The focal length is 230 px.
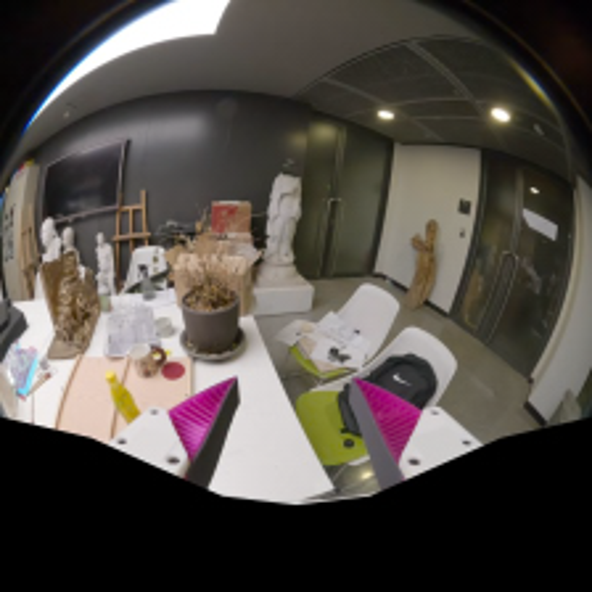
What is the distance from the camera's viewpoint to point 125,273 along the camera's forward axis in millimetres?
2345

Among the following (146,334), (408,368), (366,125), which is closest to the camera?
(146,334)

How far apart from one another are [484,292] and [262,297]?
122.33 inches

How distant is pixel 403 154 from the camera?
3.288 metres

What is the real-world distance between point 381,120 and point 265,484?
3940 mm

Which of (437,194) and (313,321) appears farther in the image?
(437,194)

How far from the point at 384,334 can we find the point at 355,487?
38.43 inches

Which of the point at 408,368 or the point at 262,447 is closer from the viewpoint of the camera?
the point at 262,447

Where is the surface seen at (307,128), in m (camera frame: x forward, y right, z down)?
(2.541, 0.155, -2.276)

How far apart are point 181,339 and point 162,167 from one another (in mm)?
2340

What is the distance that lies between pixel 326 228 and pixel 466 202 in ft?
7.640

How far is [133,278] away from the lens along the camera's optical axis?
181.0 centimetres

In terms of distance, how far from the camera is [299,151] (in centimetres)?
266.1

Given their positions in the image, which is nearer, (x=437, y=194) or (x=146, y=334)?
(x=146, y=334)

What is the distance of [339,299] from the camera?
330.9 centimetres

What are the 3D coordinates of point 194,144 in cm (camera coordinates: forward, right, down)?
(208.7, -120.6, -178.4)

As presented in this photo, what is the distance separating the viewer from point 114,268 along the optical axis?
2222mm

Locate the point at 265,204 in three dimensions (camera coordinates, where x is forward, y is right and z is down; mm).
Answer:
(2808, -398, -1165)

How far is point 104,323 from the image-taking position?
86.0 cm

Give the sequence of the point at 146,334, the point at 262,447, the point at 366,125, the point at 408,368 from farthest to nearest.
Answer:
1. the point at 366,125
2. the point at 408,368
3. the point at 146,334
4. the point at 262,447

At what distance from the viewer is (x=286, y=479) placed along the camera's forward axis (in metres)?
0.436

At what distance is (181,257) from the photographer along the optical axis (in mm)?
1067

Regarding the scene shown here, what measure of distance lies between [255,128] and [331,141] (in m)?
1.284
